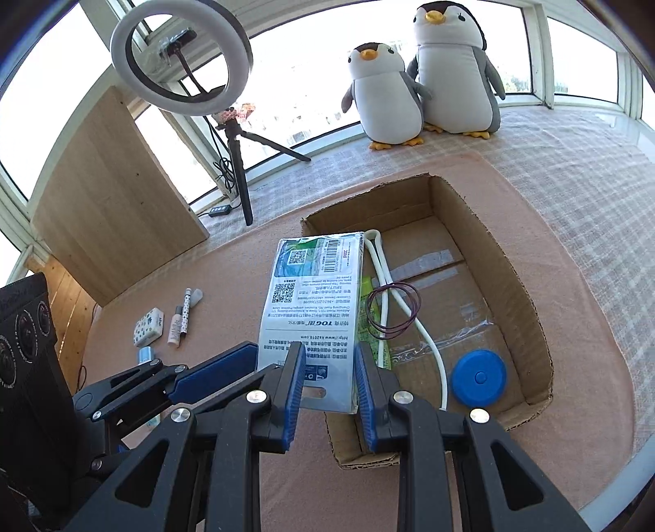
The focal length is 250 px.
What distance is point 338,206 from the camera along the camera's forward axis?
282mm

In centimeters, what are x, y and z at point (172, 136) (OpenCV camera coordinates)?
(-34.5, -32.8, 40.8)

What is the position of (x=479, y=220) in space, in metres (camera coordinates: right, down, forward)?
(0.139, -0.059, 0.198)

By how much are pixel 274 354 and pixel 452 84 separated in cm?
49.0

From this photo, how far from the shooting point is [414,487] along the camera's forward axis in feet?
0.139

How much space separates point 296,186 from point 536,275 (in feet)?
1.397

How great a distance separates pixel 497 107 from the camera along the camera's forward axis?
0.311m

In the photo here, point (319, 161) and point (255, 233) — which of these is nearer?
point (255, 233)

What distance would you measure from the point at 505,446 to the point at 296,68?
1.961ft

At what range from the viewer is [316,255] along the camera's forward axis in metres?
0.155

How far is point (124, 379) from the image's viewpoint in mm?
113

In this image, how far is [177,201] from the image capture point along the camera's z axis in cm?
41.8

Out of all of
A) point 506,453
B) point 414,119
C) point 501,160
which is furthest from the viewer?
point 414,119

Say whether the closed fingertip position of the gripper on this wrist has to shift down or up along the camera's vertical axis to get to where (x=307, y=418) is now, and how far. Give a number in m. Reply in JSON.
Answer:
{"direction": "down", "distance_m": 0.097}

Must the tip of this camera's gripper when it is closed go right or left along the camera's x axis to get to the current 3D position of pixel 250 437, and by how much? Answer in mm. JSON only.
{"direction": "left", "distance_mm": 24}

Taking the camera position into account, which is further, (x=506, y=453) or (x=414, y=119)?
(x=414, y=119)

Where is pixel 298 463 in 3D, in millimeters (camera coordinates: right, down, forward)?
(-30, 178, 204)

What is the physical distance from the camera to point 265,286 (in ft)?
1.125

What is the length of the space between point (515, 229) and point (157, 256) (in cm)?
68.4

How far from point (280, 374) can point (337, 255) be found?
0.080m

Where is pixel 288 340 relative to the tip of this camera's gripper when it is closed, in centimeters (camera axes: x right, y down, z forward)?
(-2.3, -0.6, 0.5)

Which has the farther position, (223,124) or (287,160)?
(287,160)

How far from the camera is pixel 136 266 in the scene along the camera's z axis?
50.8cm

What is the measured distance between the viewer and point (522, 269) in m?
0.221

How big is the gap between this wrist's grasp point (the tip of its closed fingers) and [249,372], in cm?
5.1

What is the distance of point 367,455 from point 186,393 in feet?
0.521

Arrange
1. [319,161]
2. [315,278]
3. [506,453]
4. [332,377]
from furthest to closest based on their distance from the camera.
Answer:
1. [319,161]
2. [315,278]
3. [332,377]
4. [506,453]
